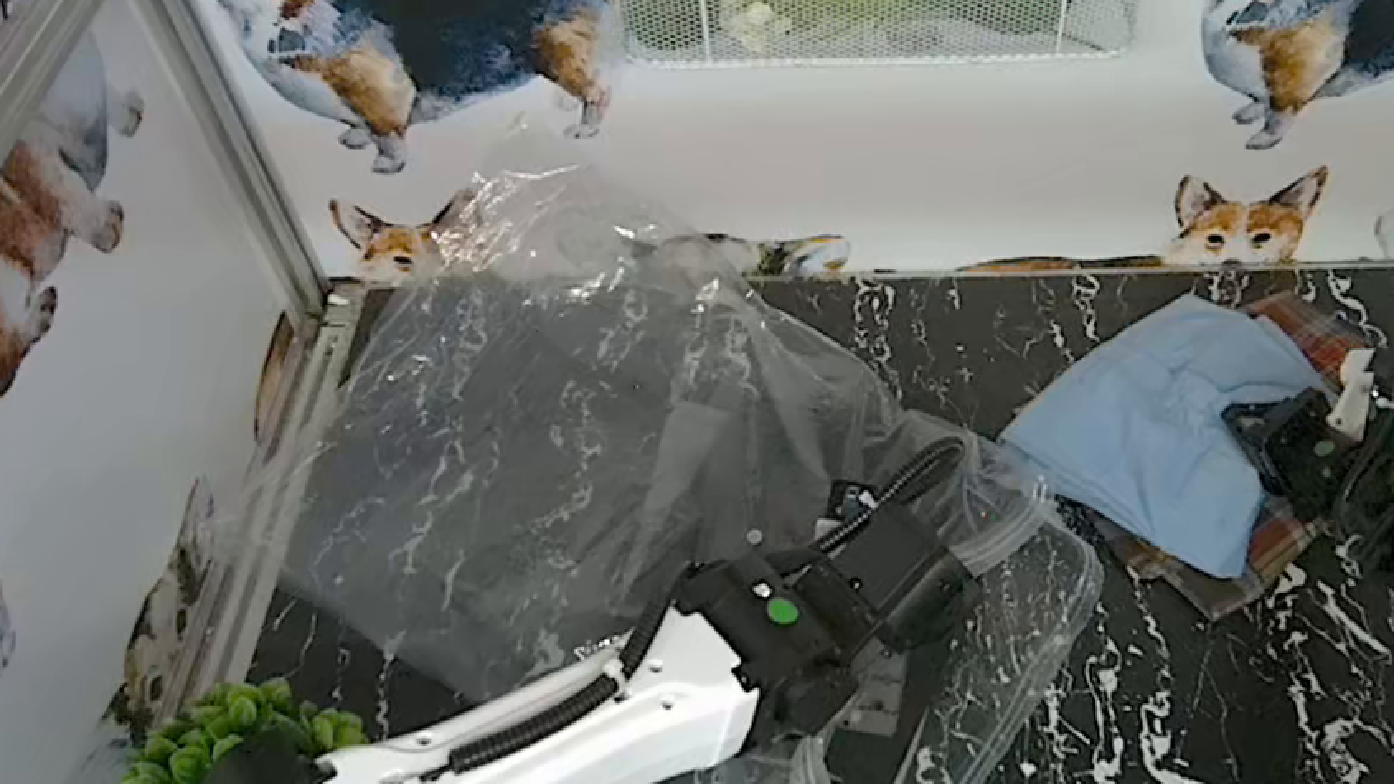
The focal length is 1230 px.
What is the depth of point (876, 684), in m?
0.74
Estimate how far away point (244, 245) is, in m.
1.17
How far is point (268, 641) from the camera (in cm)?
99.4
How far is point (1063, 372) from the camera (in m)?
1.15
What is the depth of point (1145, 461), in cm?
104.3
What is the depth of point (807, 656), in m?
0.57
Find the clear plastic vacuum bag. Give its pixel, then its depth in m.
(579, 403), 1.148 m
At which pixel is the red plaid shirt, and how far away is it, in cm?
(1327, 349), 114.1 cm
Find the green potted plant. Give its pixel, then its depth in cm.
(264, 712), 75.9 cm
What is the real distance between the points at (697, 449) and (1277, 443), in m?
0.47
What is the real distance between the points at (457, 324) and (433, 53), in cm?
24.3
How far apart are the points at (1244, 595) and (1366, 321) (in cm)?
36.5
